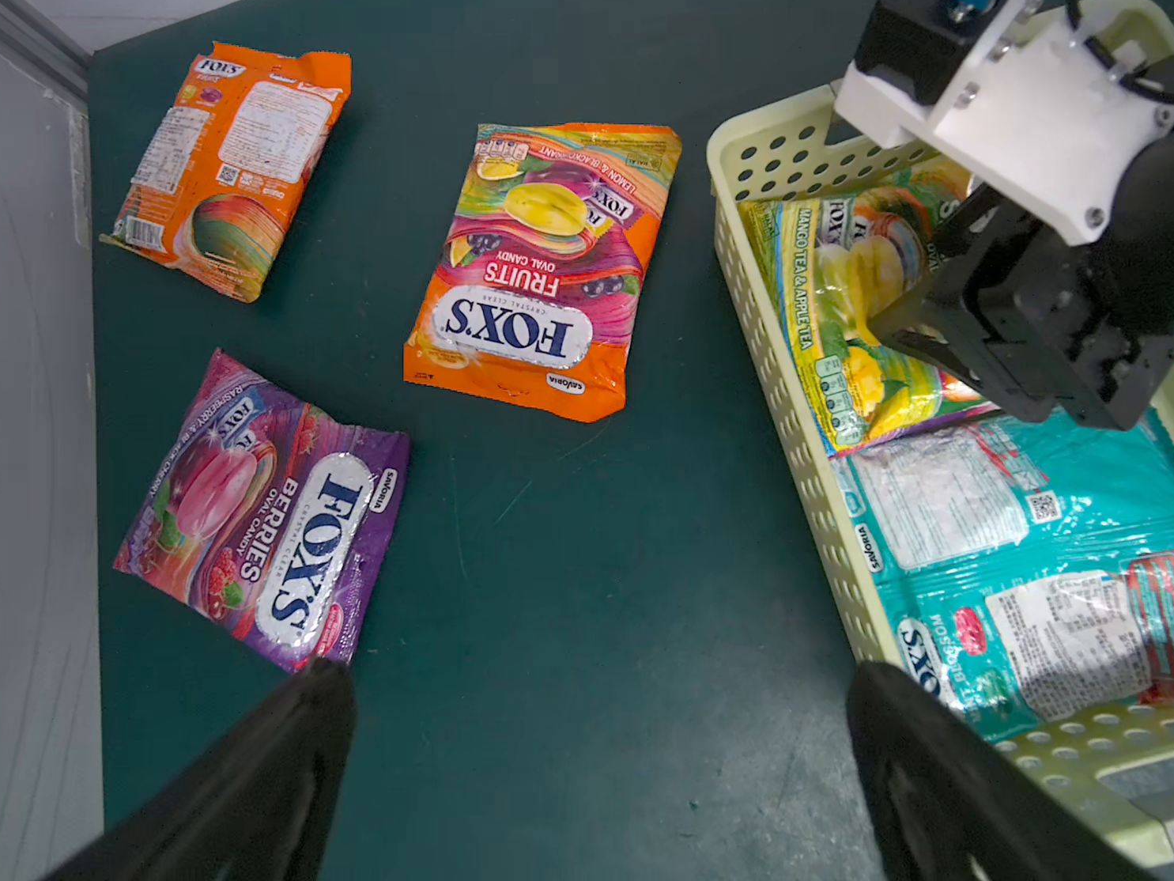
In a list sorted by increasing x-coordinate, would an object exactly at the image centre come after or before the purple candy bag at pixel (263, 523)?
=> after
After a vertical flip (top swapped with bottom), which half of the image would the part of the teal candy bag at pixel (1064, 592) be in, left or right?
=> right
